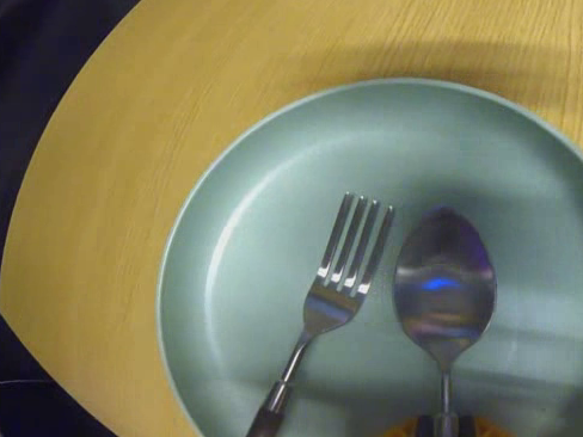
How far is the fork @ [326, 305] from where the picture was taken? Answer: 6.5 in.
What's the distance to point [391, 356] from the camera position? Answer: 5.8 in.
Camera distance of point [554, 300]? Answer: 4.8 in.
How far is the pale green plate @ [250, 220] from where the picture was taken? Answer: 7.7 in.
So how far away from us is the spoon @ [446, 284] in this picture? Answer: 5.3 in.
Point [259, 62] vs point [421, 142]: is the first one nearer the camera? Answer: No.
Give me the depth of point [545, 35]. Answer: 6.6 in.
